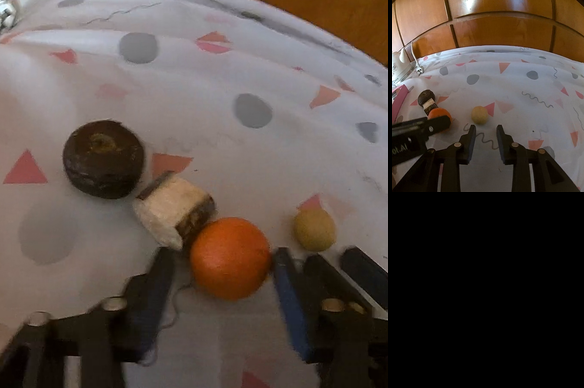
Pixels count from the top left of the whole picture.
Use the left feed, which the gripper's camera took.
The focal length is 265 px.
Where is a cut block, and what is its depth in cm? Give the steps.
Position in the image: (174, 213)
Endpoints: (148, 187), (198, 231)
Apparent size = √((198 - 148)² + (231 - 187)²) = 67 px
Physical size ≈ 2.9 cm
Depth = focal length × physical size / apparent size = 265 × 2.9 / 67 = 11.5 cm
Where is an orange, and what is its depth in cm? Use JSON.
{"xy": [230, 257], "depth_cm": 10.5}
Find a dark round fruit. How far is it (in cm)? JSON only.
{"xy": [103, 159], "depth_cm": 11.6}
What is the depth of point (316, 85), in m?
0.206
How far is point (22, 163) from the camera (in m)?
0.114
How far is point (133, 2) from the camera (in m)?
0.214
